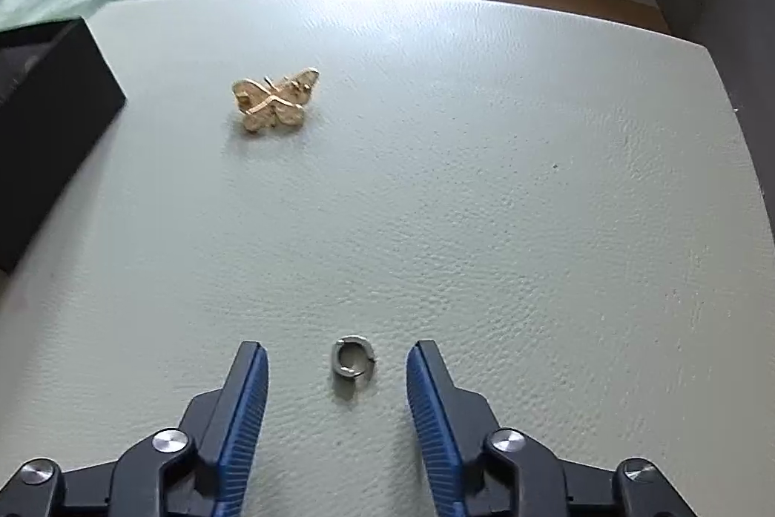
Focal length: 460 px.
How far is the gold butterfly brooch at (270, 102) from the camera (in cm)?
20.8
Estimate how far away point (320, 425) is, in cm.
12.5
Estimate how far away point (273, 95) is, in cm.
19.8
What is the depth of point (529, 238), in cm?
14.6
